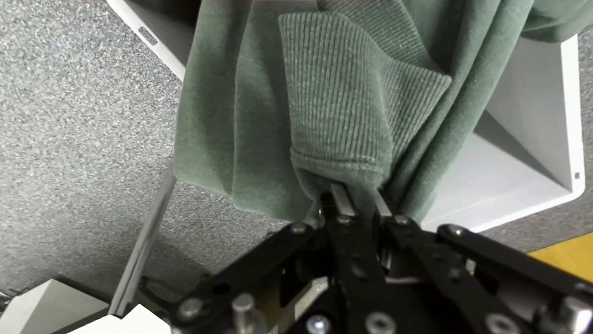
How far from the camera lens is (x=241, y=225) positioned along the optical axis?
5.414 feet

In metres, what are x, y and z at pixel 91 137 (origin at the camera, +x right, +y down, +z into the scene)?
(-0.799, -0.118, 1.265)

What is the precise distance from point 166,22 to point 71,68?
38.16 inches

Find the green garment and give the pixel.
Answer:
(208, 134)

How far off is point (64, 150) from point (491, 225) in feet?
4.891

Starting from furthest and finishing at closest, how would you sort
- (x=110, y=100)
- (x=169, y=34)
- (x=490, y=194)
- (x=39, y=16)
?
(x=110, y=100)
(x=39, y=16)
(x=490, y=194)
(x=169, y=34)

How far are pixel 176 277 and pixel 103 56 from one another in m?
1.357

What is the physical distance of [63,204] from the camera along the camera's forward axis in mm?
1501

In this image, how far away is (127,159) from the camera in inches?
52.89

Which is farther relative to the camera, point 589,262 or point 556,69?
point 589,262

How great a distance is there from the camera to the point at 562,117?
0.423m

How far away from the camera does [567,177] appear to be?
0.492m

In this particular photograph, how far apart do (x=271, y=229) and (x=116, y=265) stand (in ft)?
3.104

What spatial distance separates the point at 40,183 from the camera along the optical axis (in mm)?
1414

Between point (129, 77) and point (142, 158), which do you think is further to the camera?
point (142, 158)

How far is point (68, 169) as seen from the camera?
1365 millimetres

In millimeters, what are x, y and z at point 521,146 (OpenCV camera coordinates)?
(438, -38, 604)

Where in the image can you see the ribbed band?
[334,92]

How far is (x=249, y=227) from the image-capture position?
1.658m
